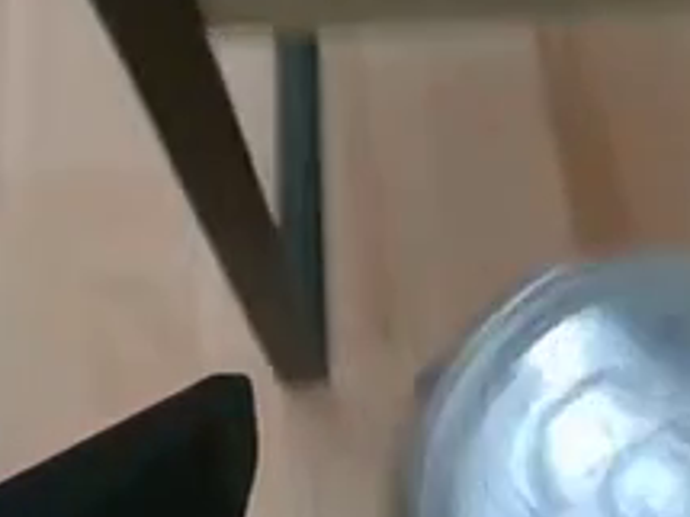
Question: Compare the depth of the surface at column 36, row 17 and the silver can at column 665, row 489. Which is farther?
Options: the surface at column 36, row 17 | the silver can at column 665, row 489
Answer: the surface at column 36, row 17

